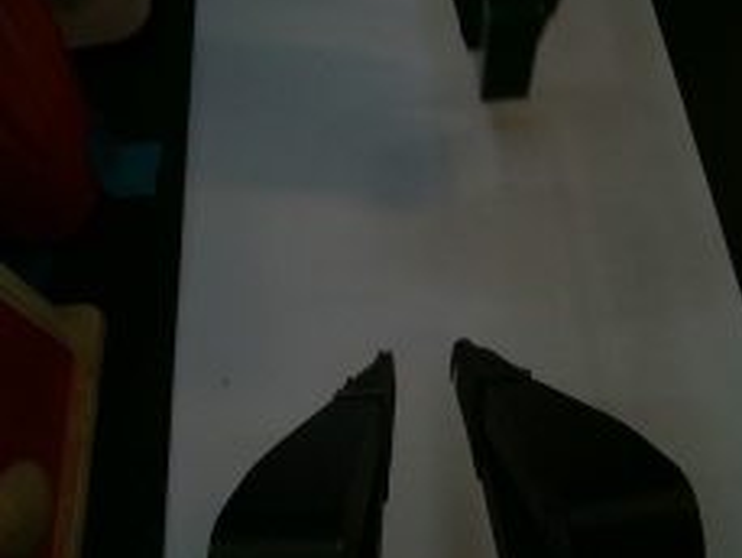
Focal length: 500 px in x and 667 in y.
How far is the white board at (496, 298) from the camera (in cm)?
22.1
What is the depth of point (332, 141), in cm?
23.8
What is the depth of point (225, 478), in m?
0.194
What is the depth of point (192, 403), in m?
0.201
